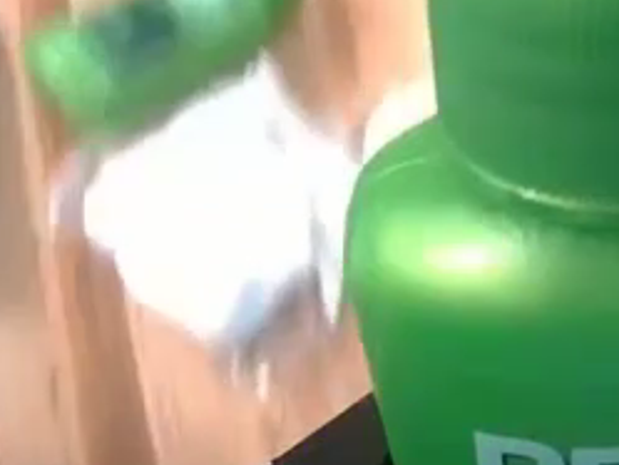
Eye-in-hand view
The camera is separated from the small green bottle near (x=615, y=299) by 5.1 cm.
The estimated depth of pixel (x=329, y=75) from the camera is 32.6 cm.
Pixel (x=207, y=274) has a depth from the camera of 28.0 cm.
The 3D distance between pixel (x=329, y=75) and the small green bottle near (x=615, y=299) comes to 28.3 cm.
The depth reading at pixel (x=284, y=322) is 29.1 cm.
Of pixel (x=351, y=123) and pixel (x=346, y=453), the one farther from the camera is pixel (x=351, y=123).
